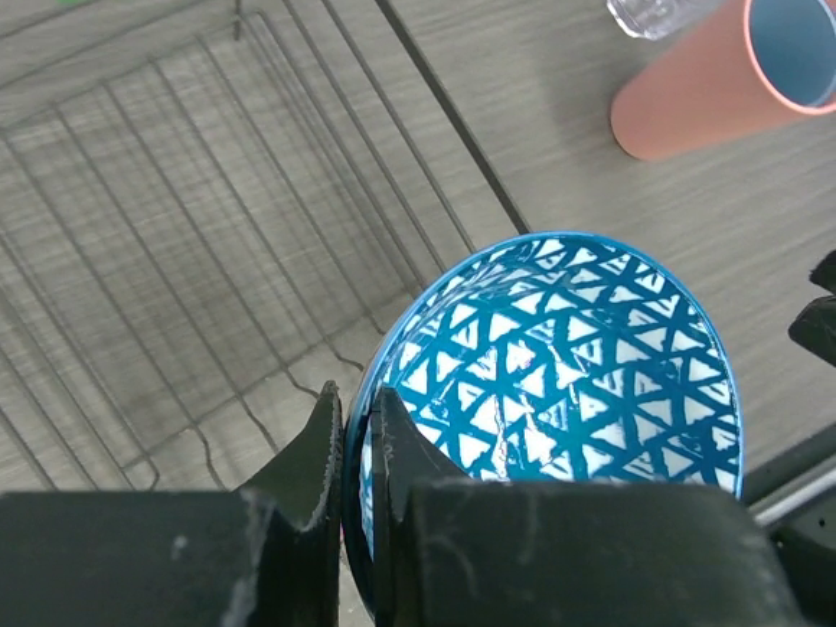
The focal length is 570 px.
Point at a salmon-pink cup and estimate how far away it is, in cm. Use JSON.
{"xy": [754, 69], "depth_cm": 29.6}
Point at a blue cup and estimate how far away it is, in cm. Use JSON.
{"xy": [555, 358], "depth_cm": 17.8}
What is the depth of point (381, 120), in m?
0.373
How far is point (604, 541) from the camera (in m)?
0.033
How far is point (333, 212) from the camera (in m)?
0.364
